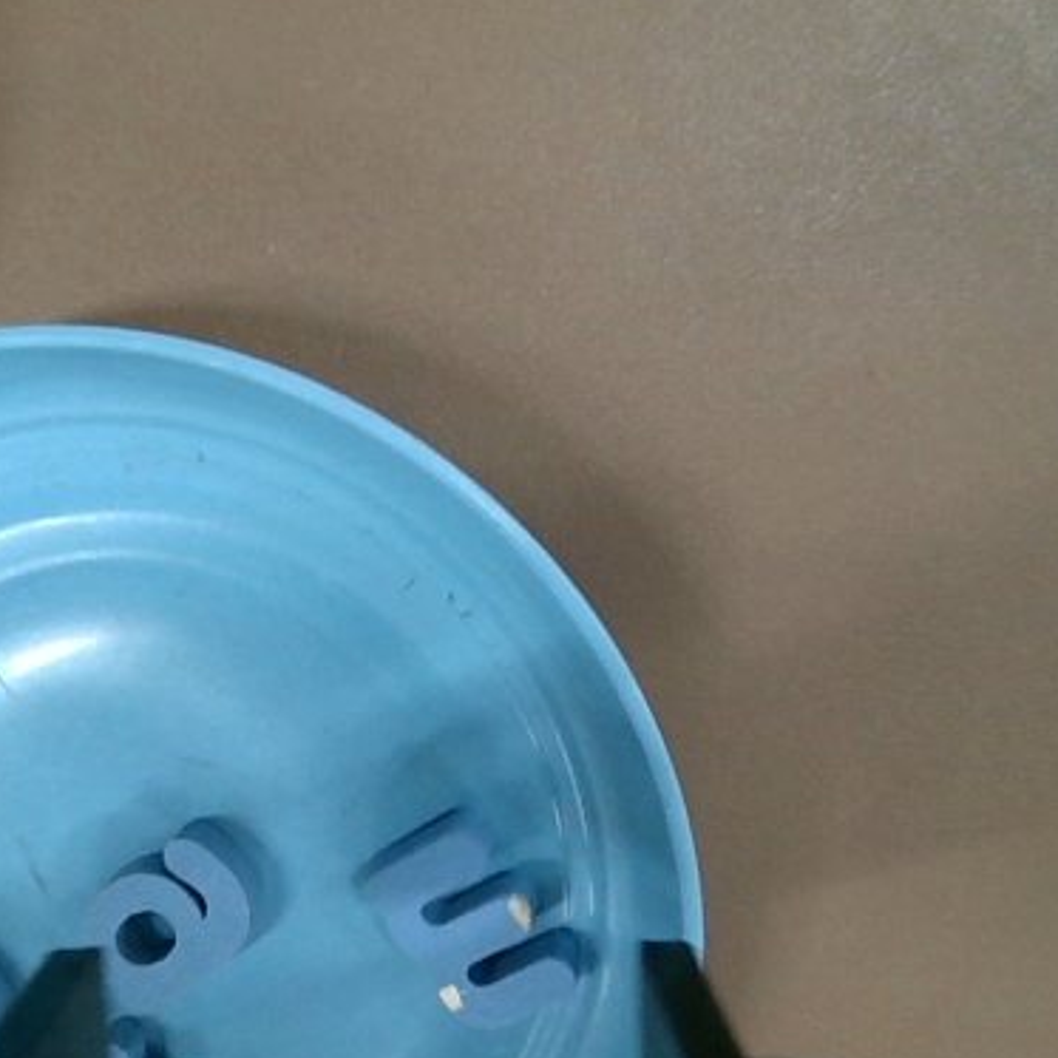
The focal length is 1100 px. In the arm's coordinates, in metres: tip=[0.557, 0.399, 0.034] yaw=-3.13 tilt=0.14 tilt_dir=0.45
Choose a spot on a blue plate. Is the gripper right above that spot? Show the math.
Blue plate: pixel (12, 605)
Going straight down, the gripper lands at: (399, 895)
Error right in the image: about -0.068 m
Error up in the image: about 0.050 m
Image right, in the arm's axes = (cos(yaw), sin(yaw)) = (cos(-3.13), sin(-3.13)) = (-1.000, -0.012)
Image up, in the arm's axes = (-sin(yaw), cos(yaw)) = (0.012, -1.000)
Move = error right * image right + error up * image up = -0.068 * (-1.000, -0.012) + 0.050 * (0.012, -1.000) = (0.069, -0.049) m
Target = tip + move = (0.557, 0.399) + (0.069, -0.049) = (0.626, 0.350) m
Distance to move = sqrt(0.069^2 + (-0.049)^2) = 0.085 m
Lined up (within 0.02 m)? 0.085 >= 0.02, so no
